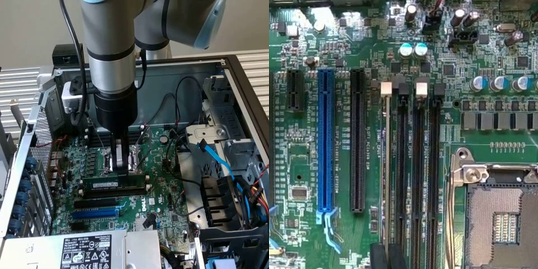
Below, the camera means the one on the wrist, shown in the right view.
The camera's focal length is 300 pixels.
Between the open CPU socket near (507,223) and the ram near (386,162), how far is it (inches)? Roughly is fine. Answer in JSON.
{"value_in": 3}
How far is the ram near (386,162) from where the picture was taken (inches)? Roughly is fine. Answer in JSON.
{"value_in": 7}
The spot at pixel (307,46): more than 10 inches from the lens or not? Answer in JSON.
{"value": false}
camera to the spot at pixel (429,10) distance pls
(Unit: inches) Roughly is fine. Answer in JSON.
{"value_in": 8}
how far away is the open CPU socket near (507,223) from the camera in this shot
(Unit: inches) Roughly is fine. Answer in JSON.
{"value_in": 8}
